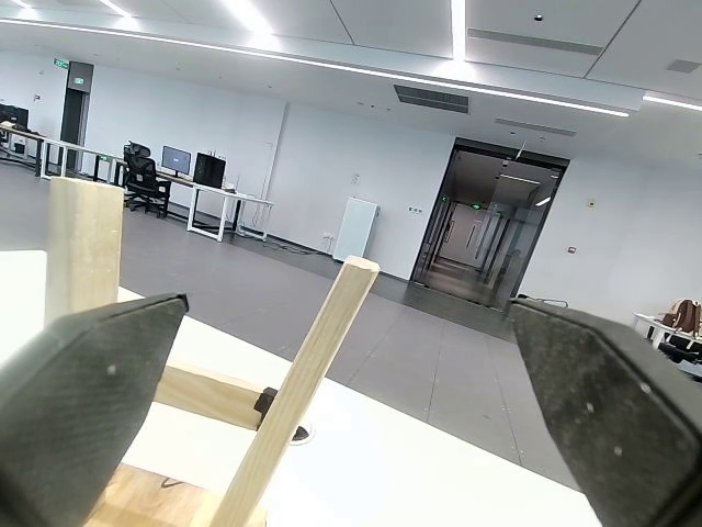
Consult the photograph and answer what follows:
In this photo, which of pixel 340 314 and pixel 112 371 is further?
pixel 340 314

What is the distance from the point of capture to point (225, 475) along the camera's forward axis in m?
0.297

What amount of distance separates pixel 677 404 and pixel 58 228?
9.77 inches

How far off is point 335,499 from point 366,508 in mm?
30

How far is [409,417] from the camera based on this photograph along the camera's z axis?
0.471m

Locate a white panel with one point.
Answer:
(353, 227)

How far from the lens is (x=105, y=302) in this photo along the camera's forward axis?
205 millimetres

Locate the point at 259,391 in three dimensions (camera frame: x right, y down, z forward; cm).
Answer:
(-5.4, 6.6, 20.1)

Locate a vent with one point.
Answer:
(430, 99)

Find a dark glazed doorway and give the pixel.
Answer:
(483,225)

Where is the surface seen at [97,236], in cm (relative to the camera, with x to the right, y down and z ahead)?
(-14.7, -2.7, 19.4)

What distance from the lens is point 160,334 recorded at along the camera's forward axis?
0.079 metres

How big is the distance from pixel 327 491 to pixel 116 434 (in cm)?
29.8

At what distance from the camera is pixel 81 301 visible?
0.620ft

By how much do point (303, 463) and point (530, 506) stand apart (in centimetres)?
25.5

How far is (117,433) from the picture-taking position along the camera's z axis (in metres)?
0.066

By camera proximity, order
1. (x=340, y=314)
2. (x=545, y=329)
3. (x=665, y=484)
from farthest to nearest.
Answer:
(x=340, y=314), (x=545, y=329), (x=665, y=484)

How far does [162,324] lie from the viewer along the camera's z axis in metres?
0.080

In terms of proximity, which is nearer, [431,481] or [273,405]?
[273,405]

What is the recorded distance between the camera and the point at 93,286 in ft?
0.640
